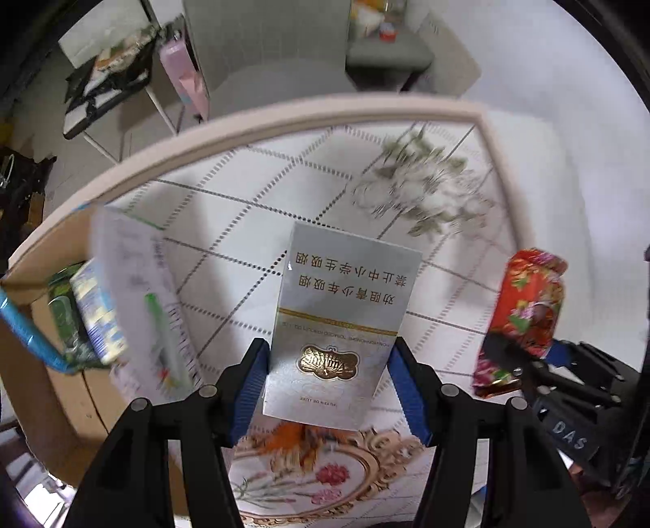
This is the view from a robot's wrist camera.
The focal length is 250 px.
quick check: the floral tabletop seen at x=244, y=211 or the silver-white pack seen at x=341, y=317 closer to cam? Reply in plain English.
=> Of the floral tabletop seen at x=244, y=211 and the silver-white pack seen at x=341, y=317, the shallower in depth is the silver-white pack.
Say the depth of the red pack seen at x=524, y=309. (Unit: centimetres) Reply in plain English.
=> Seen from the camera, the red pack seen at x=524, y=309 lies at a depth of 11.7 centimetres.
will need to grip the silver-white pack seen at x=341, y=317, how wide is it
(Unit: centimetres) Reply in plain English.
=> The width across the silver-white pack seen at x=341, y=317 works out to 5.1 centimetres.
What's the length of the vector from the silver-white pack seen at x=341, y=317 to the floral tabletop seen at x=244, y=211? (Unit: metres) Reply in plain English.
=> Measured in 3D, the distance from the silver-white pack seen at x=341, y=317 to the floral tabletop seen at x=244, y=211 is 0.148 metres.
